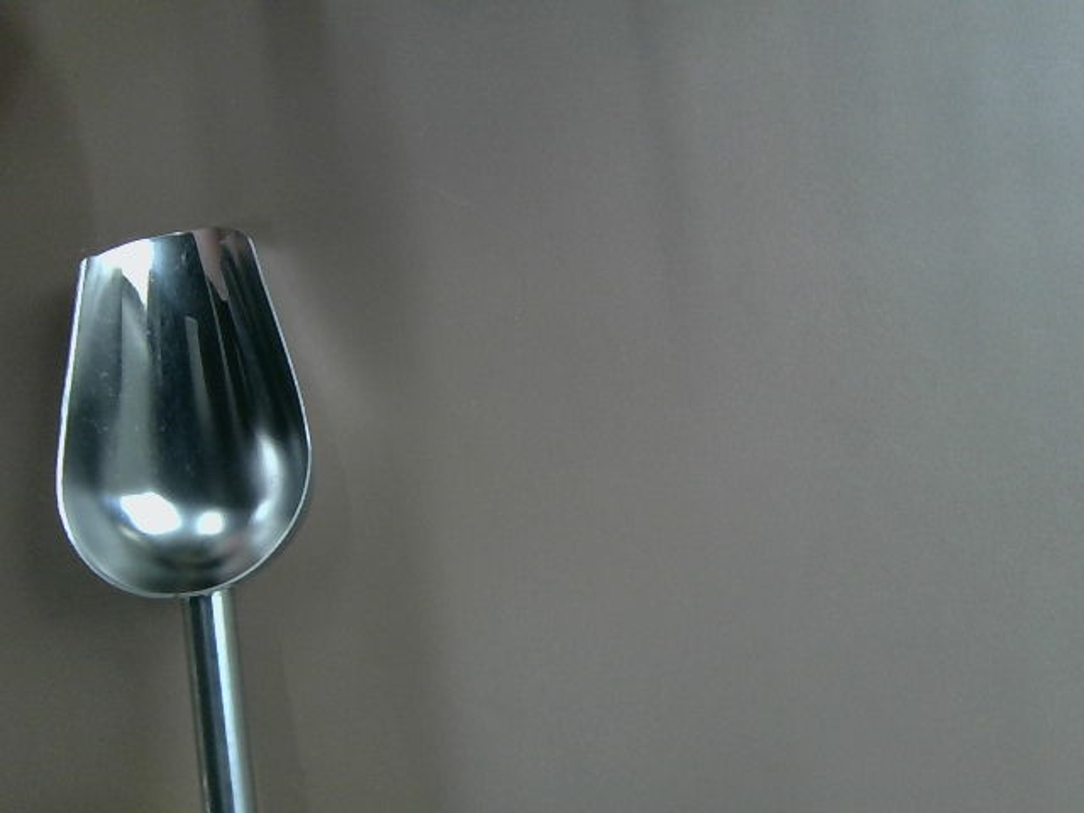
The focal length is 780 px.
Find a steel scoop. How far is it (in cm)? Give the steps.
Position in the image: (182, 442)
Endpoints: (61, 520), (297, 520)
Size in pixels = 297 - 61 = 236 px
Physical size: about 8.6 cm
Distance from the camera = focal length * physical size / size in pixels = 780 * 8.6 / 236 = 28.4 cm
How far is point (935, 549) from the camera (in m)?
0.34
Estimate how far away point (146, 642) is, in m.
0.34
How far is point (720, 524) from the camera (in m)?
0.34
